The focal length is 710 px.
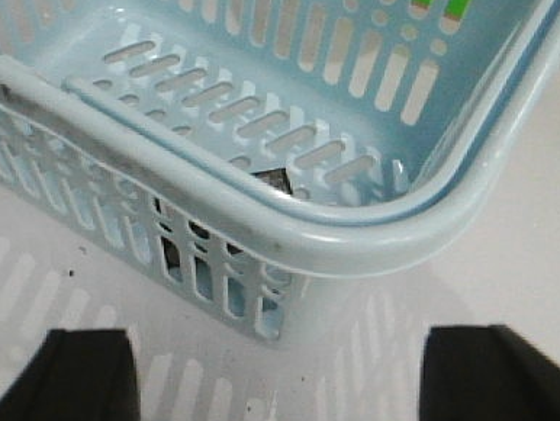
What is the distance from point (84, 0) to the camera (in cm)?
48.3

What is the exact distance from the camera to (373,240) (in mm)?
222

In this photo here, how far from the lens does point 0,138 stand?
0.36m

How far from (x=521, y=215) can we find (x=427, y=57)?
12.6 centimetres

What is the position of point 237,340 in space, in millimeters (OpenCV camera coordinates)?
(-24, 71, 396)

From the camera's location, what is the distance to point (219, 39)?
490 mm

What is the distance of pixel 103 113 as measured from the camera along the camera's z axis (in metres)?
0.24

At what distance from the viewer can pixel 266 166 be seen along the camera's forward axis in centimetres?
45.5

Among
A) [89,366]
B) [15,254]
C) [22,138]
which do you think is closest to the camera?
[89,366]

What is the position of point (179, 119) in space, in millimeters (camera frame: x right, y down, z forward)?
(-66, -59, 464)

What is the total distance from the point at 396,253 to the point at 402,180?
234mm

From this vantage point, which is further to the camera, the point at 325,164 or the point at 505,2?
the point at 325,164

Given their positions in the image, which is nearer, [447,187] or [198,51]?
[447,187]

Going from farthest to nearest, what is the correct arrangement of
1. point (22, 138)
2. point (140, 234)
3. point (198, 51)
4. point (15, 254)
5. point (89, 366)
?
point (198, 51), point (15, 254), point (140, 234), point (22, 138), point (89, 366)

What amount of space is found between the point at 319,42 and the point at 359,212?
241 millimetres

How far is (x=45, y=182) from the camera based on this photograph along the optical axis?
1.232 ft

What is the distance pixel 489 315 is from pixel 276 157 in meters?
0.16

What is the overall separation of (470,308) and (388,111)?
0.430 ft

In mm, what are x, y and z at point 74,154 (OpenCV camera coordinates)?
(-93, -25, 320)

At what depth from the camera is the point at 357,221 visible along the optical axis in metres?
0.23

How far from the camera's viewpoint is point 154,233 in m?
0.34

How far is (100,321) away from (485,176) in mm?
238

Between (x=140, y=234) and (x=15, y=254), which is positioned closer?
(x=140, y=234)
